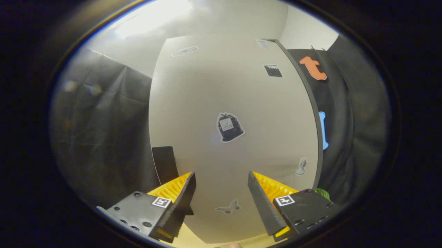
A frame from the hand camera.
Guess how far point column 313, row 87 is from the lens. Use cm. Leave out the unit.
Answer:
59.2
